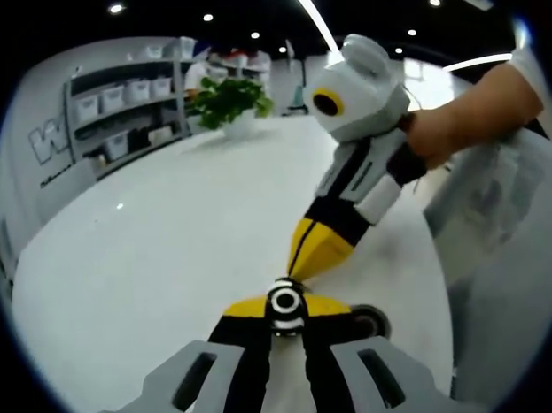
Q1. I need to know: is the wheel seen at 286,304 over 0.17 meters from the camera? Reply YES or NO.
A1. NO.

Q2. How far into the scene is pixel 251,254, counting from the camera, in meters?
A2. 0.189 meters.

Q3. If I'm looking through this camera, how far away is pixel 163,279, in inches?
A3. 6.4 inches.

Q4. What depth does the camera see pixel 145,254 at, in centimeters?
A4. 19.5 centimeters.

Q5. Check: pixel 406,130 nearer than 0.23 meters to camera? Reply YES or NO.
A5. YES.

